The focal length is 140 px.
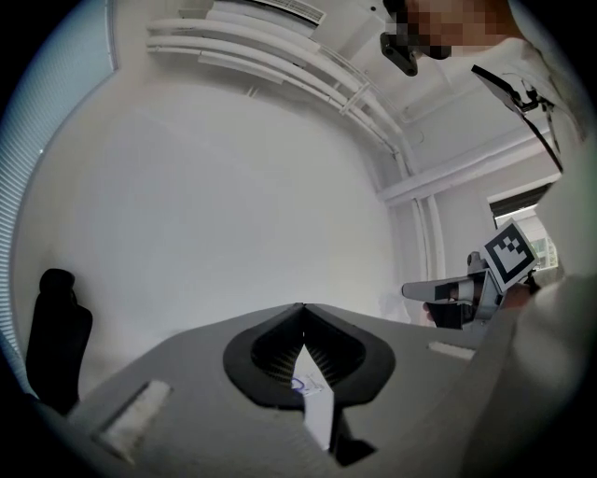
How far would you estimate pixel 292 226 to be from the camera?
859mm

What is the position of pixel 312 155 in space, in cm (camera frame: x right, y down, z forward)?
(11.2, -68.7, 108.2)

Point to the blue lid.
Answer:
(302,385)

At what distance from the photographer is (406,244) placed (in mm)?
1480

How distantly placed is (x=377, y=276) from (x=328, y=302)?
24.33 inches

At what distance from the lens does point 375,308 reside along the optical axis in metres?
1.112

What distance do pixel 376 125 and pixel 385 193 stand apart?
77.9cm

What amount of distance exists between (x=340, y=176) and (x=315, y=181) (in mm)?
311

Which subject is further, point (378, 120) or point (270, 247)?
point (378, 120)

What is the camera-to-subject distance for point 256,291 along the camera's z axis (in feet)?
2.244

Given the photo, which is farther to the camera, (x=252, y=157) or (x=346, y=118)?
(x=346, y=118)

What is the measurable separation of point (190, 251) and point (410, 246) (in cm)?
202.3

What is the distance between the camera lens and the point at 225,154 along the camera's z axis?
0.729 m

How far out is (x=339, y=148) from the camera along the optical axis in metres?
1.298

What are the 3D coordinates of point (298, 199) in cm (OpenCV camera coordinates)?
(-0.4, -25.4, 92.2)

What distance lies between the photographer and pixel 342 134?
1.414 metres

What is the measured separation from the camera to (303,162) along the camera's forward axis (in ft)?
3.324

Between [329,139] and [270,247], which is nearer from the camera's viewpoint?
[270,247]
